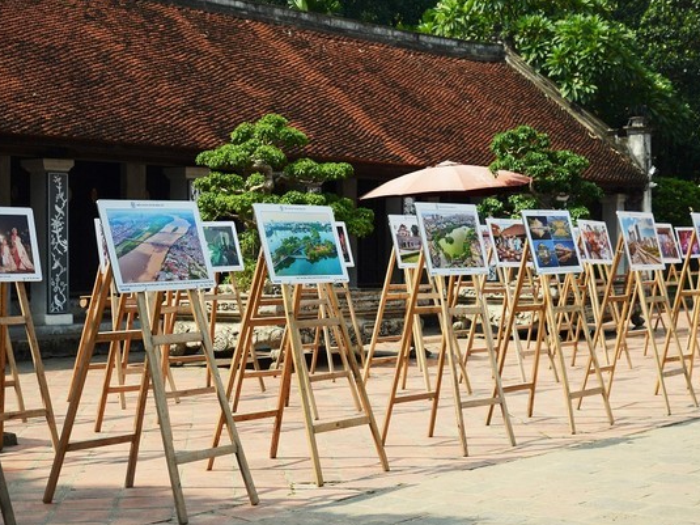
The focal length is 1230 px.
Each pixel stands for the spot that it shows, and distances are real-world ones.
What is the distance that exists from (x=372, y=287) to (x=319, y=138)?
4504mm

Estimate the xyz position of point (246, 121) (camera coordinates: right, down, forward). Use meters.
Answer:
(-1.56, -2.14, 18.61)

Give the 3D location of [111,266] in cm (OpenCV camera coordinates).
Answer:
(-124, 2, 638)

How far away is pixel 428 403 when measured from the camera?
10.3 metres

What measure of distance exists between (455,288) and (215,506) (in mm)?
3966

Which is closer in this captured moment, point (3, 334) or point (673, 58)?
point (3, 334)

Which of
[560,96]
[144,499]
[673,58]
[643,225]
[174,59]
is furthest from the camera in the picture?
[673,58]

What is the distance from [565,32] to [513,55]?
1646 millimetres

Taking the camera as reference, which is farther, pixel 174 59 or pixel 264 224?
pixel 174 59

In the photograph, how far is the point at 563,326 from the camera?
600 inches

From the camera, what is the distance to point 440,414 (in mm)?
9690

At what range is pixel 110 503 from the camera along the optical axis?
638 cm

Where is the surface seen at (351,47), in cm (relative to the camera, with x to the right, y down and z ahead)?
(2, -414, 2374)

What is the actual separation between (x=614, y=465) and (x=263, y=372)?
9.37 ft

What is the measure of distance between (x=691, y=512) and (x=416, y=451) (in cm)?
232

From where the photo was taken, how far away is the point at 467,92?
24.9m

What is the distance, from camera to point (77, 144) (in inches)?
639

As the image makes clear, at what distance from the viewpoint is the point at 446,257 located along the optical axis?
27.6 feet

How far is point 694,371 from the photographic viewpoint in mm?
12806

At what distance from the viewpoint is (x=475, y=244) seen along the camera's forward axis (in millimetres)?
8621

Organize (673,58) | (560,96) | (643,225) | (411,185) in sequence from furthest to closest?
(673,58), (560,96), (411,185), (643,225)

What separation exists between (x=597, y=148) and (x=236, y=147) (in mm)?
12416

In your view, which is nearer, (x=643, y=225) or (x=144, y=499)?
(x=144, y=499)
